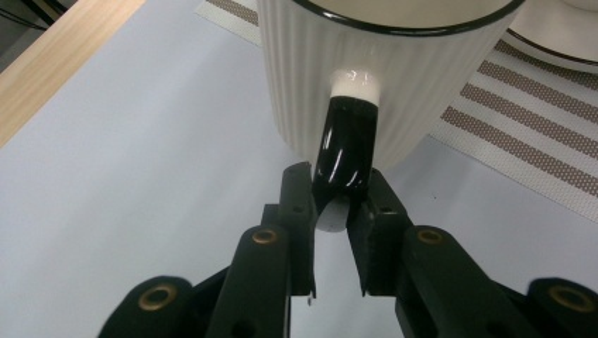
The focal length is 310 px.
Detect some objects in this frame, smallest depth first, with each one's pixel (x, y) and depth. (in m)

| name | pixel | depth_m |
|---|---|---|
| striped woven placemat | [532, 121] | 0.195 |
| white plate | [552, 31] | 0.203 |

